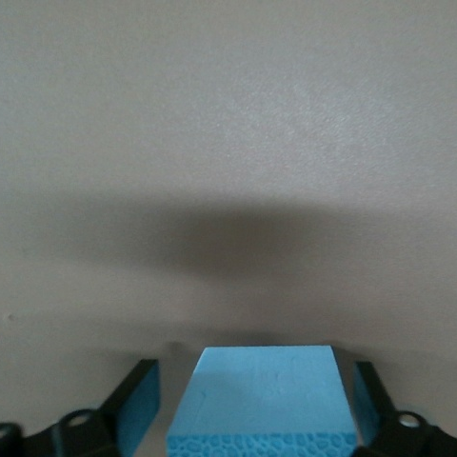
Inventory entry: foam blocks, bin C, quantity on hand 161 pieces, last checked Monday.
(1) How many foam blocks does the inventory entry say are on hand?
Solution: 161 pieces
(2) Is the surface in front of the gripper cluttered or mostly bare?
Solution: The surface is mostly bare.
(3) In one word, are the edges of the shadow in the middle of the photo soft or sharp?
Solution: Soft
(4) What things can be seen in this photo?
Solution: A light blue block with a textured end, two black gripper fingers with blue pads, and a plain greyish surface with shadows on it.
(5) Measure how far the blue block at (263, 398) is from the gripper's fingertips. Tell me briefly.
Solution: Distance is 0.030 meters.
